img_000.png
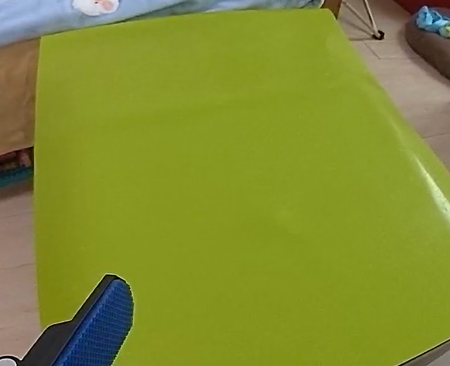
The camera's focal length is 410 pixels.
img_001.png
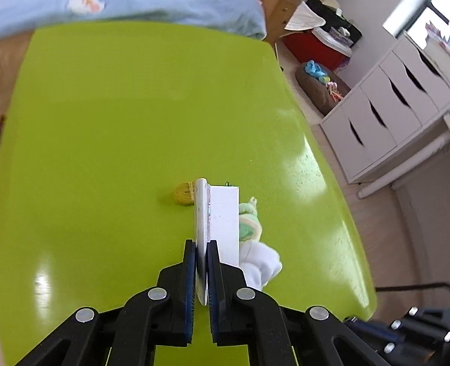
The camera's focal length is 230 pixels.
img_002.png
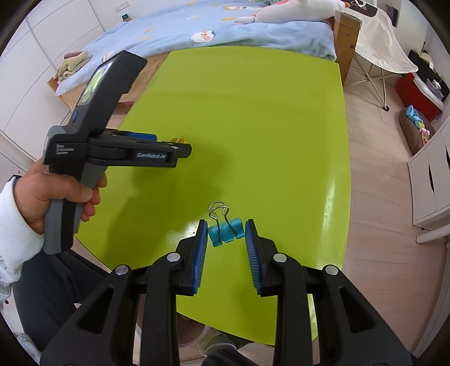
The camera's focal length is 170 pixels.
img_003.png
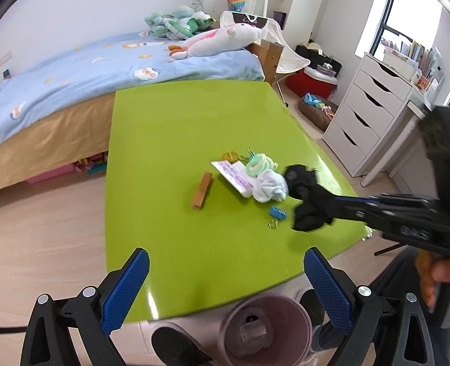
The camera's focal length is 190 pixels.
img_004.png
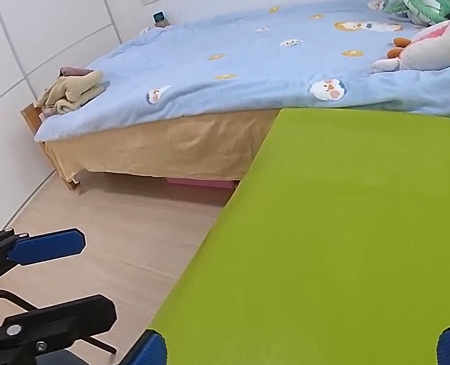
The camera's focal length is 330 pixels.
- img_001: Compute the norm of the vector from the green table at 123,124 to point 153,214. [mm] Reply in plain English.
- The vector from the green table at 123,124 to point 153,214 has a length of 109 mm.
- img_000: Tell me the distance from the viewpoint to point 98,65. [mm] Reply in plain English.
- The z-distance from the camera to point 98,65 is 536 mm.
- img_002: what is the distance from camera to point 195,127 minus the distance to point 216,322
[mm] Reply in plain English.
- The depth of point 195,127 minus the depth of point 216,322 comes out to 116 mm.
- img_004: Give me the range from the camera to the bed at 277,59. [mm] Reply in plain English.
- Seen from the camera, the bed at 277,59 lies at a depth of 987 mm.
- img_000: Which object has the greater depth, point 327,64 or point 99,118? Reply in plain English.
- Comparing point 99,118 and point 327,64, the more distant object is point 327,64.
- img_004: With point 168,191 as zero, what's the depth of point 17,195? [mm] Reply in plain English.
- The extra depth of point 17,195 over point 168,191 is 468 mm.
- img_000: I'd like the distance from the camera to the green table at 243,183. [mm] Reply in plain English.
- The distance from the camera to the green table at 243,183 is 415 mm.
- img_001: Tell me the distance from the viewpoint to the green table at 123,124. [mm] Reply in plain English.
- The image puts the green table at 123,124 at a depth of 235 mm.
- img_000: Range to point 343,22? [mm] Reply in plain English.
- Along the camera's viewing axis, point 343,22 is 1455 mm out.
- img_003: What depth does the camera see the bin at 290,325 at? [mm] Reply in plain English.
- The camera's distance to the bin at 290,325 comes out to 372 mm.
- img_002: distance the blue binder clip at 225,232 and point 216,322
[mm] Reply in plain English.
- Point 216,322 lies at a distance from the blue binder clip at 225,232 of about 131 mm.
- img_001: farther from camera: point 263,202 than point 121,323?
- yes
